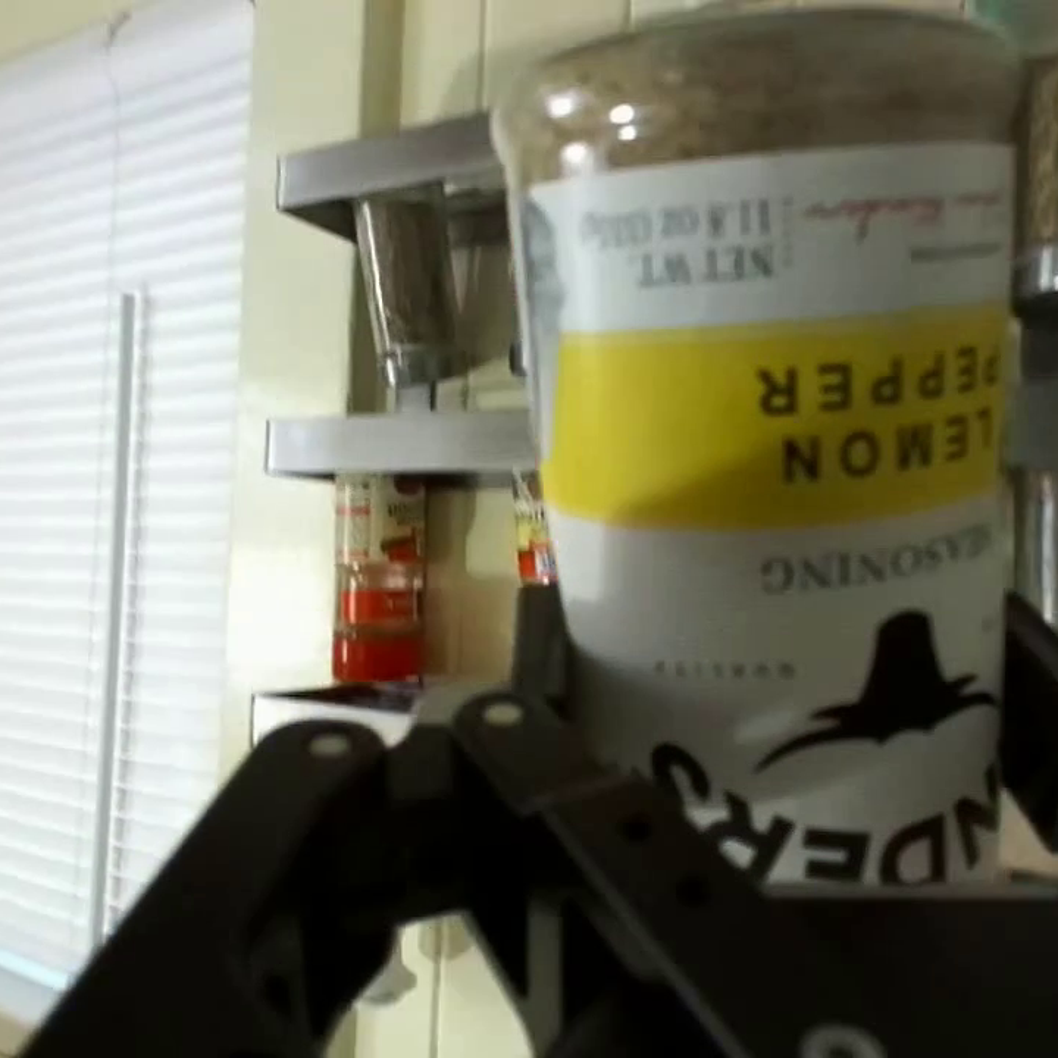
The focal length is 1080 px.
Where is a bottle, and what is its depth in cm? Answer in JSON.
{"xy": [779, 426], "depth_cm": 12.1}
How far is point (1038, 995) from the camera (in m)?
0.085
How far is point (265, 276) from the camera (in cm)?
60.3
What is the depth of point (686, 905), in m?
0.085
